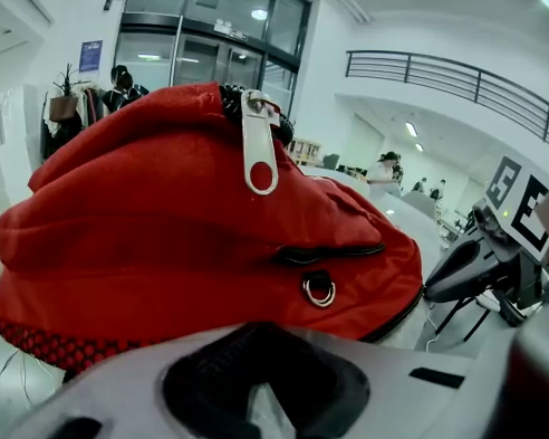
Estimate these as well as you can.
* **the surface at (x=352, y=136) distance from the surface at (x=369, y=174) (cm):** 332
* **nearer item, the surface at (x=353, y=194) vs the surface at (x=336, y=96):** surface at (x=353, y=194)
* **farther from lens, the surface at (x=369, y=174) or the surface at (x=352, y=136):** surface at (x=352, y=136)
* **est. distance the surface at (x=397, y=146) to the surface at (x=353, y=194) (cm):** 716
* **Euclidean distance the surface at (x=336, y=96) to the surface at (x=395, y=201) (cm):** 450
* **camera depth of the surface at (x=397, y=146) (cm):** 536
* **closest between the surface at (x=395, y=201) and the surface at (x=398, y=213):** surface at (x=398, y=213)
